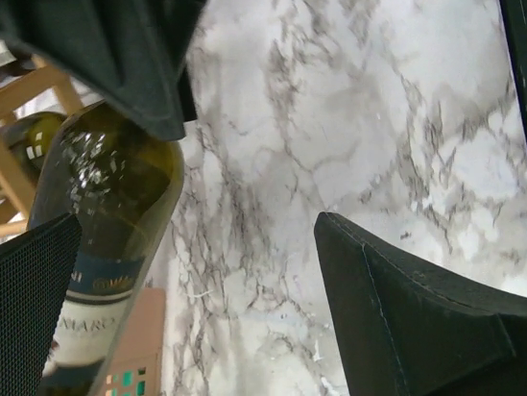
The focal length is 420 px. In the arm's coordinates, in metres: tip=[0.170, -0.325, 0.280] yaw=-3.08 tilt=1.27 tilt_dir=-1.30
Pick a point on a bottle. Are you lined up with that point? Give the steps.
Bottle: at (112, 170)
Spot straight below the gripper: (380, 273)
Offset right in the image: about -0.068 m
Offset up in the image: about 0.039 m
Image right, in the arm's axes = (cos(yaw), sin(yaw)) = (cos(-3.08), sin(-3.08)) = (-0.998, -0.062)
Image up, in the arm's axes = (-sin(yaw), cos(yaw)) = (0.062, -0.998)
Move = offset right * image right + offset up * image up = -0.068 * (-0.998, -0.062) + 0.039 * (0.062, -0.998) = (0.070, -0.035) m
Target = tip + move = (0.170, -0.325) + (0.070, -0.035) = (0.240, -0.360) m
Length of the move = sqrt(0.070^2 + (-0.035)^2) = 0.078 m
Lined up (within 0.02 m)? 0.078 >= 0.02, so no
